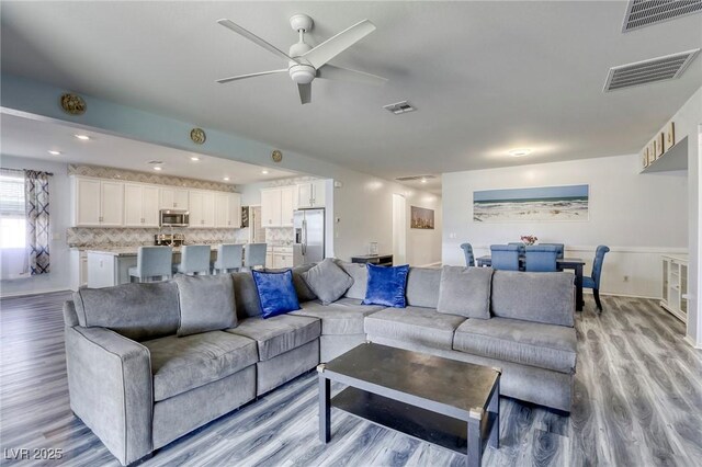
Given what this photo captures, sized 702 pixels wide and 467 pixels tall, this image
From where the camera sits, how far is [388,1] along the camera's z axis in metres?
1.97

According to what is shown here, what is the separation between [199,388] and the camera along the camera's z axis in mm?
1965

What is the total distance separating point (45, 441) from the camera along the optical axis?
190cm

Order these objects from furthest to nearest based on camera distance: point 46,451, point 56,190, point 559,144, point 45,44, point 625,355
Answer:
point 56,190 > point 559,144 > point 625,355 > point 45,44 > point 46,451

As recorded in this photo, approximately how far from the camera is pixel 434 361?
201 centimetres

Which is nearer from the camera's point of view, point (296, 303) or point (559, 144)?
point (296, 303)

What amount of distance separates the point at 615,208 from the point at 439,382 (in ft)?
20.6

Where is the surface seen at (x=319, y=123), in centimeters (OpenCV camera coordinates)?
(-40, -142, 416)

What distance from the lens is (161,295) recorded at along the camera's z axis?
242cm

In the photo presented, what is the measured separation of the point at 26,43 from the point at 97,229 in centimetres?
586

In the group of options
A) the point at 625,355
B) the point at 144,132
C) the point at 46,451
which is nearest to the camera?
the point at 46,451

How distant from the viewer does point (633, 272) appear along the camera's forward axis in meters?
5.91

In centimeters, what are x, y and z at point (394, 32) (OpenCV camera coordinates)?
(30, -141, 227)

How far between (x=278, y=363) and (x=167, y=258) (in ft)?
10.8

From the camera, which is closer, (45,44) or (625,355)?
(45,44)

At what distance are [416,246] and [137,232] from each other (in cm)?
752

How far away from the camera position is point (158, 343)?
220 cm

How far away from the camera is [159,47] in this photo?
8.00ft

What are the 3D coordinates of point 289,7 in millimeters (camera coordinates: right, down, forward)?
(-385, -1405, 2010)

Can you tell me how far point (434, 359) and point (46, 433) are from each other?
2.42 meters

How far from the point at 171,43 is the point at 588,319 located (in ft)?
18.4

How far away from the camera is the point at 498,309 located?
285 cm

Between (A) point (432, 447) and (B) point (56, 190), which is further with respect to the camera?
(B) point (56, 190)
